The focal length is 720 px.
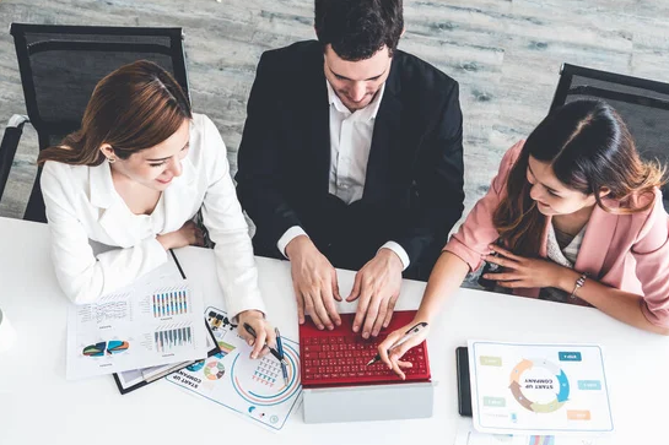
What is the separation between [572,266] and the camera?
182 centimetres

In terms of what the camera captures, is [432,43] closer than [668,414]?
No

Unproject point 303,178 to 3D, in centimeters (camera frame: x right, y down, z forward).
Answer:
(-9, -13, 203)

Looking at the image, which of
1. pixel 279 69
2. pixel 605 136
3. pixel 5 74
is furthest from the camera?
pixel 5 74

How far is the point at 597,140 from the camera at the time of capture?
4.86 feet

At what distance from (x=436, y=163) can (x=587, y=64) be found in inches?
64.8

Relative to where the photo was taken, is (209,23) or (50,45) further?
(209,23)

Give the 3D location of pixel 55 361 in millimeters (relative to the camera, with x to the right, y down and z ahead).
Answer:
(-610, 304, 1578)

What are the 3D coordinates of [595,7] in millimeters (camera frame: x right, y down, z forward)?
(1249, -1026, 3424)

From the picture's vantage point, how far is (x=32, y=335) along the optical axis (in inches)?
63.4

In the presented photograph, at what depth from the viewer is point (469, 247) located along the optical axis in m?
1.78

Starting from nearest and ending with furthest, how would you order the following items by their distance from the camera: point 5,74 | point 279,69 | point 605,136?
point 605,136, point 279,69, point 5,74

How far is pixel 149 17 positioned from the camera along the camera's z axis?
3.36 metres

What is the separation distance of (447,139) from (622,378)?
2.33 ft

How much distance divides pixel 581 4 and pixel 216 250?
8.19ft

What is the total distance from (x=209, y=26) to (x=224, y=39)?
4.5 inches

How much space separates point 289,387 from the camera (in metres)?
1.56

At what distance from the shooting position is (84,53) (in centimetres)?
192

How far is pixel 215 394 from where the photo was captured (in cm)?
154

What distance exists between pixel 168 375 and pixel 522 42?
2408mm

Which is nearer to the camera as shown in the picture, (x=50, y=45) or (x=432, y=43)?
(x=50, y=45)

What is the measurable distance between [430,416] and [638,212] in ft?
2.11

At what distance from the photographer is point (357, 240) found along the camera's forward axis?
2.14 meters
